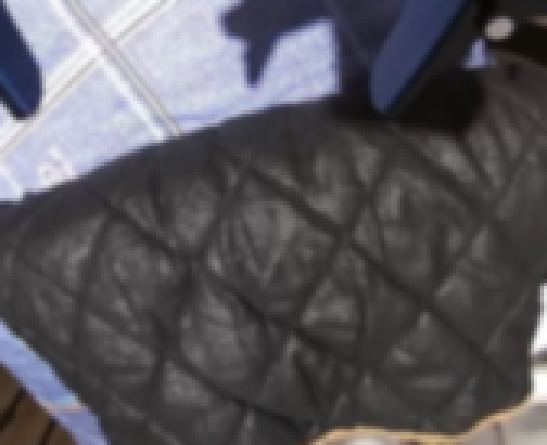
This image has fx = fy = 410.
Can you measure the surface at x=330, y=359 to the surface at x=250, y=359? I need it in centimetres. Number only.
5.3
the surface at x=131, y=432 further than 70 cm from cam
No.
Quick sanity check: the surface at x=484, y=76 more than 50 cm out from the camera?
No.
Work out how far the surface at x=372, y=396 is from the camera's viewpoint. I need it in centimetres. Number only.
26.7
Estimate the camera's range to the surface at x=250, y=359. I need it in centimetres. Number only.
24.1
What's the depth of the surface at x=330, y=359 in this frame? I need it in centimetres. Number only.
25.1
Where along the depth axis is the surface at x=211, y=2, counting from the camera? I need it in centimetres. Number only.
25.5
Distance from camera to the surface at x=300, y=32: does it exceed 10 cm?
Yes.
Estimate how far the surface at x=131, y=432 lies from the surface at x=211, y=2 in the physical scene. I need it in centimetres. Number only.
33.0
